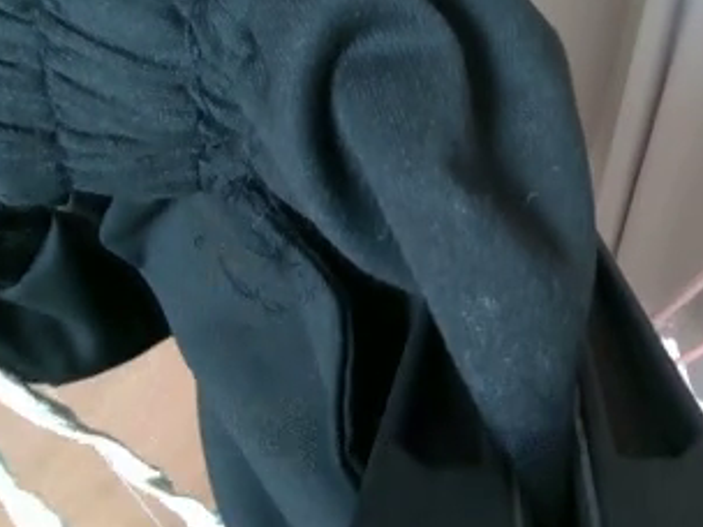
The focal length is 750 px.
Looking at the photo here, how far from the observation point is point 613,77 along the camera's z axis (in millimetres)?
918

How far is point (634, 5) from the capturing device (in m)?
0.818

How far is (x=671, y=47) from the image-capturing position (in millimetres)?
815

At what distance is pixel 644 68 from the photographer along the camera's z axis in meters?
0.865

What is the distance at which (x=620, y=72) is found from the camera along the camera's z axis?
90.2 cm

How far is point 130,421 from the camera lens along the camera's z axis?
1361mm
